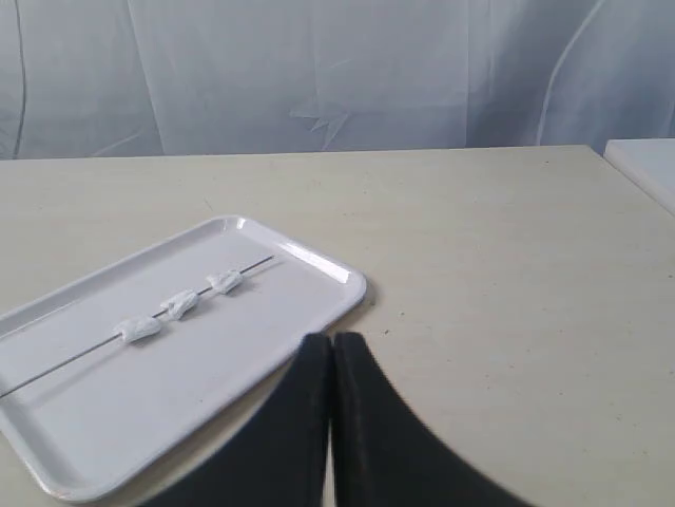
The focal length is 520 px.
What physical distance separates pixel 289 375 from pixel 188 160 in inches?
24.34

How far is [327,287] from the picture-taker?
434 millimetres

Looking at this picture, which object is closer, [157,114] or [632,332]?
[632,332]

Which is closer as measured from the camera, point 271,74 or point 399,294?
point 399,294

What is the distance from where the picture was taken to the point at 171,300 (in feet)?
1.38

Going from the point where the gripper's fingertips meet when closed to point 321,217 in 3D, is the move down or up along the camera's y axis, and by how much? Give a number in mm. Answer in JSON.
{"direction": "up", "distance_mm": 47}

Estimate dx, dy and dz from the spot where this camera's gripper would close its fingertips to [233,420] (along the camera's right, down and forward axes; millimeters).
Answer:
(-63, 86, 206)

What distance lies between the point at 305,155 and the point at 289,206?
0.14 metres

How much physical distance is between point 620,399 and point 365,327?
17.4 centimetres

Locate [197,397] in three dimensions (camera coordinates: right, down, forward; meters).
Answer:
(-0.090, 0.108, 0.340)

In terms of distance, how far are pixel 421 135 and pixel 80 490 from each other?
2.087 ft

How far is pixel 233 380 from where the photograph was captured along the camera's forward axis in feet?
1.15

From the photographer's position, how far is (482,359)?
366 mm

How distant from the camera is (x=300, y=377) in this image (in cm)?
9.3

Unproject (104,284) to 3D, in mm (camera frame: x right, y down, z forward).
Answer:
(-195, 45, 443)

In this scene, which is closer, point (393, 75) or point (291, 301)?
point (291, 301)

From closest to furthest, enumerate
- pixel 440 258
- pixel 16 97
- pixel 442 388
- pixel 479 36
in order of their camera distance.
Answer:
pixel 442 388
pixel 440 258
pixel 479 36
pixel 16 97

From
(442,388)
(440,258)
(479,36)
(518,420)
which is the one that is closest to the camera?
(518,420)

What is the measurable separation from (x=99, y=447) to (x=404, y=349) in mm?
205

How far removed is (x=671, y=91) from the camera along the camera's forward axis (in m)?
0.75

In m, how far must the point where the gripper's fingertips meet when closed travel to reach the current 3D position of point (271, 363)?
0.25

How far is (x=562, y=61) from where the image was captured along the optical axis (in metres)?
0.73

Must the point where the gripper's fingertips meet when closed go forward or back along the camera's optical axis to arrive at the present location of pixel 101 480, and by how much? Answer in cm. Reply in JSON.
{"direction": "forward", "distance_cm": 17.2}

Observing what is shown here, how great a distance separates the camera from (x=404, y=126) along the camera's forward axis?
778mm

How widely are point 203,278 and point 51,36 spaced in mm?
505

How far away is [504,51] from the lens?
718 millimetres

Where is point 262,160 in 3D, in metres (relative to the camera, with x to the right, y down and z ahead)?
(-0.095, -0.092, 0.669)
